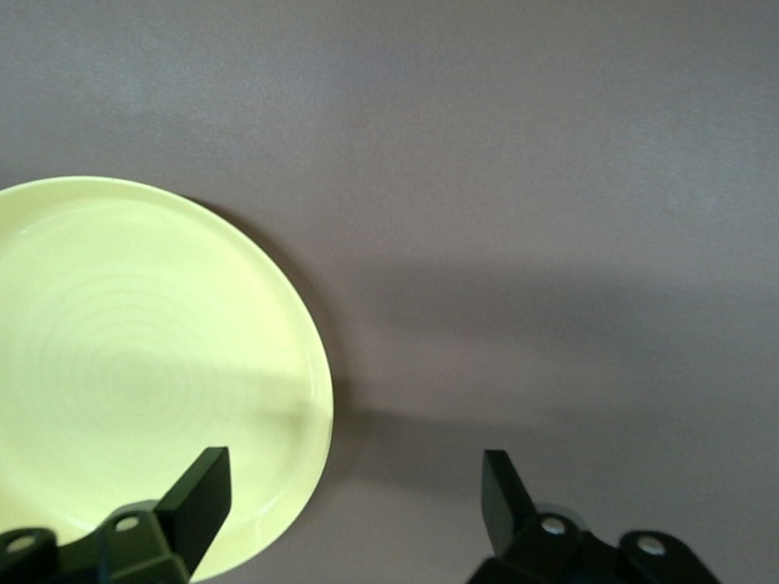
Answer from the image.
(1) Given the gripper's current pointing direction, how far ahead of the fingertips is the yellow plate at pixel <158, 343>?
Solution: 1.9 inches
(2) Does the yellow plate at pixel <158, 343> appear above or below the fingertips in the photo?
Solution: above
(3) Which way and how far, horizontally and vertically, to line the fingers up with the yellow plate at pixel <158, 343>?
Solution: left: 3.6 inches and up: 1.3 inches
